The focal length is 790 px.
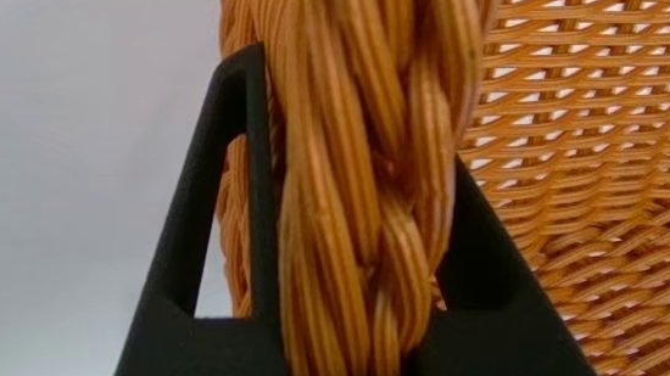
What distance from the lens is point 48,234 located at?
27.1cm

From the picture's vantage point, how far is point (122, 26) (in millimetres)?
268

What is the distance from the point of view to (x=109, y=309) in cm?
29.6

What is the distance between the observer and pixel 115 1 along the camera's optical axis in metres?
0.264

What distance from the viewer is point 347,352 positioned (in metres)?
0.076

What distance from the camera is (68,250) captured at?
0.277 m

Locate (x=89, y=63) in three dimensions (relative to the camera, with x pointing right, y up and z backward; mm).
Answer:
(-86, 43, -264)

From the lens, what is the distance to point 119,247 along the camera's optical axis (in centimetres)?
29.1

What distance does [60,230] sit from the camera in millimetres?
273

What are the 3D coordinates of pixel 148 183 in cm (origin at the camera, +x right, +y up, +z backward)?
(-7.1, 0.2, -29.2)

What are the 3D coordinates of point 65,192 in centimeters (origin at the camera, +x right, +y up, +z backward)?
(-9.5, -0.2, -27.1)

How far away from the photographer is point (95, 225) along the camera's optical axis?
0.282m
